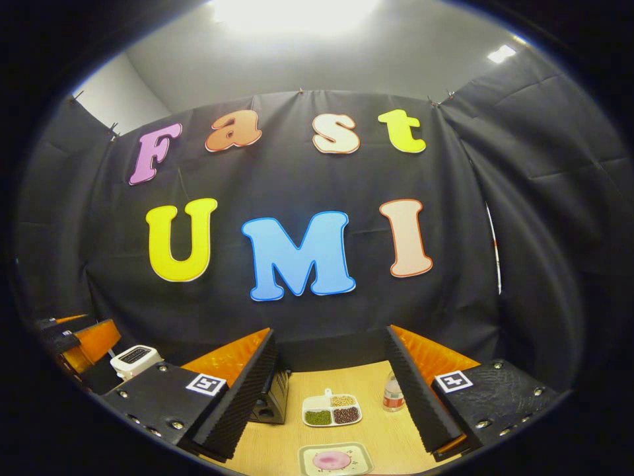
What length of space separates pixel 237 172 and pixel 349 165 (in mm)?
378

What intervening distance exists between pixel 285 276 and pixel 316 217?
0.735 ft

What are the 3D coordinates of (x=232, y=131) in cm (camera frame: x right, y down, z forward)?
(-32.1, -45.5, 65.5)

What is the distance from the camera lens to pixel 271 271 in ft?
2.044

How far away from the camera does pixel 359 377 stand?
0.549m

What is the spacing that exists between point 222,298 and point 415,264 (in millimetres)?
652

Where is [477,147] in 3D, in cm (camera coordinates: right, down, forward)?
(66.9, -44.3, 62.1)

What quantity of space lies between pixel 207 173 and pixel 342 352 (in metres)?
0.841

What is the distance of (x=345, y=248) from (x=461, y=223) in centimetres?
46.7

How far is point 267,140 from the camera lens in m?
0.658

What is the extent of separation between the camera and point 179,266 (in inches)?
23.33

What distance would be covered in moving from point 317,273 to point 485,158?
33.37 inches

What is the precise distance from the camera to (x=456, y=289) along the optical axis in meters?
0.643

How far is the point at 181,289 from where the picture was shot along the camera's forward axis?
1.934ft

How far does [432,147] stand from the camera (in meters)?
0.705

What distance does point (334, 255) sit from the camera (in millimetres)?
638

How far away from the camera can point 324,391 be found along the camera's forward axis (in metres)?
0.474

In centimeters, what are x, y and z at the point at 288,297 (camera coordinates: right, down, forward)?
(-8.8, 20.8, 62.3)
